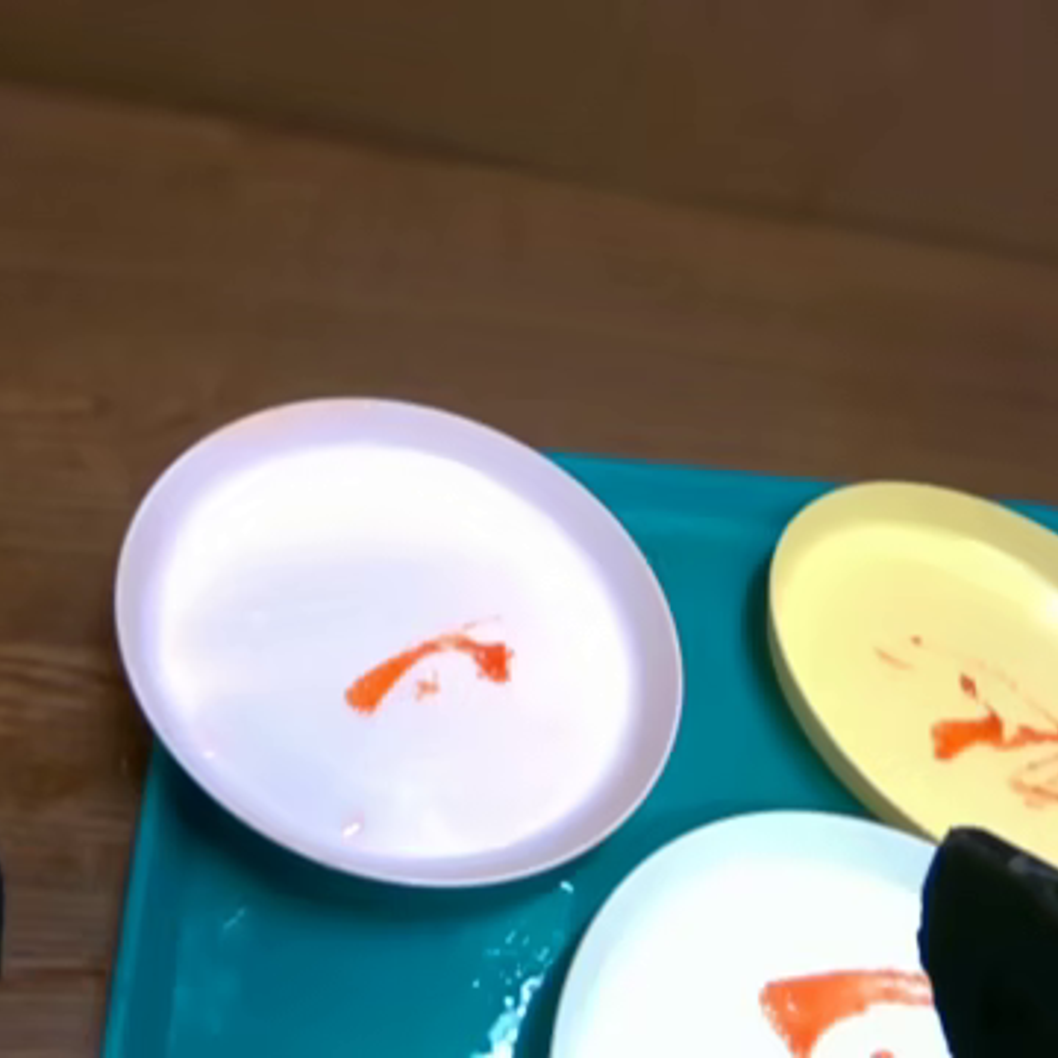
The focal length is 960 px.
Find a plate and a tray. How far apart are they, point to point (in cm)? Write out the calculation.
Plate: pixel (404, 650), depth ≈ 31.6 cm
Tray: pixel (292, 959), depth ≈ 25.6 cm
Gap in the image plane ≈ 8.0 cm
Depth gap = 31.6 − 25.6 = 6.0 cm
Total distance = √(gap in the image plane² + depth gap²) = √(8.0² + 6.0²) = 10.0 cm
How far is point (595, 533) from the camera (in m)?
0.352
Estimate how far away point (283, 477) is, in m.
0.337
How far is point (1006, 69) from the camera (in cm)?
54.4
